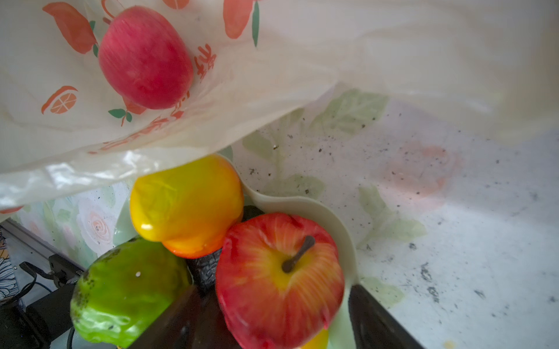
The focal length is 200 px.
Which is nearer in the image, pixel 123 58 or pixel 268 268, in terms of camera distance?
pixel 268 268

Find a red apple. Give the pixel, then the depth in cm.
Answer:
[279, 278], 8.3 cm

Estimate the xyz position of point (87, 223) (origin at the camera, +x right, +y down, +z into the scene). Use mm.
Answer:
(-286, 54, 300)

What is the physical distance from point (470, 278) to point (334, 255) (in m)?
0.121

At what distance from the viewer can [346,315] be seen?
0.457 ft

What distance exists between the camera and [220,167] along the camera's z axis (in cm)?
9.5

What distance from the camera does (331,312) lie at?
0.083 m

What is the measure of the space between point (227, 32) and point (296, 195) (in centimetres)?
13.4

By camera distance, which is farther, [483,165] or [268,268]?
[483,165]

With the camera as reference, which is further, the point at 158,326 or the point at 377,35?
the point at 377,35

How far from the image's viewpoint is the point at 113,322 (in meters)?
0.112

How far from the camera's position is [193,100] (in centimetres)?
18.0

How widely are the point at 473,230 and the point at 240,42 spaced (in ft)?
0.682

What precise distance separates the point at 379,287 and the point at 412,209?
68mm

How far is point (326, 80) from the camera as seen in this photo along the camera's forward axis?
139 mm

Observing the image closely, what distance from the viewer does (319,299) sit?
80 millimetres

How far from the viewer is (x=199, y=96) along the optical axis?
0.177 meters

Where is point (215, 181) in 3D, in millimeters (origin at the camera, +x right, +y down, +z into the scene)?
(-27, -2, 91)

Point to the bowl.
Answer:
(302, 201)
